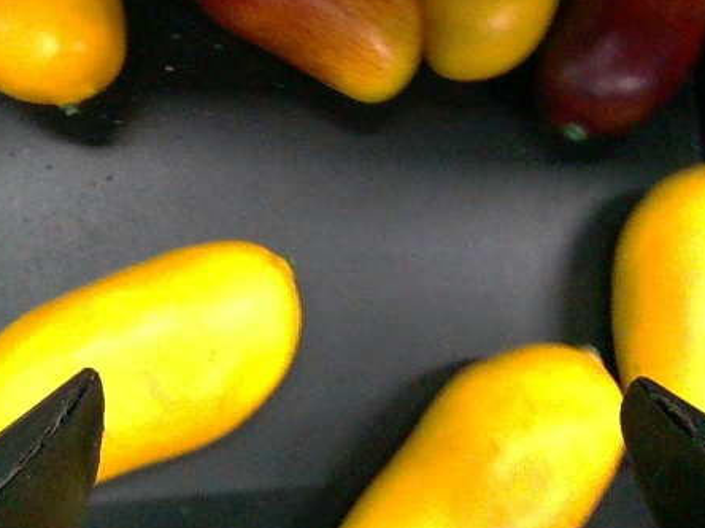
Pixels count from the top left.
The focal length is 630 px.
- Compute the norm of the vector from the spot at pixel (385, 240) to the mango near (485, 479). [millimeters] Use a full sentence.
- The spot at pixel (385, 240) and the mango near (485, 479) sit about 101 mm from each other.
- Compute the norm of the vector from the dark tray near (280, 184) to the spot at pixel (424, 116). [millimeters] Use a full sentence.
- The dark tray near (280, 184) and the spot at pixel (424, 116) sit about 71 mm from each other.
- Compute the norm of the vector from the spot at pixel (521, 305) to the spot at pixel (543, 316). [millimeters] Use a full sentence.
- The spot at pixel (521, 305) and the spot at pixel (543, 316) sit about 11 mm from each other.
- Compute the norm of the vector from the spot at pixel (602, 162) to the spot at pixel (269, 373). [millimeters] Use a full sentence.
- The spot at pixel (602, 162) and the spot at pixel (269, 373) sit about 188 mm from each other.
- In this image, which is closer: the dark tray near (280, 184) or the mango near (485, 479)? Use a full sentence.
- The dark tray near (280, 184) and the mango near (485, 479) differ in depth, and the closer of them is the mango.
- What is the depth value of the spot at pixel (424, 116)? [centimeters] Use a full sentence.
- Relative to the camera, the spot at pixel (424, 116) sits at a depth of 27.4 cm.
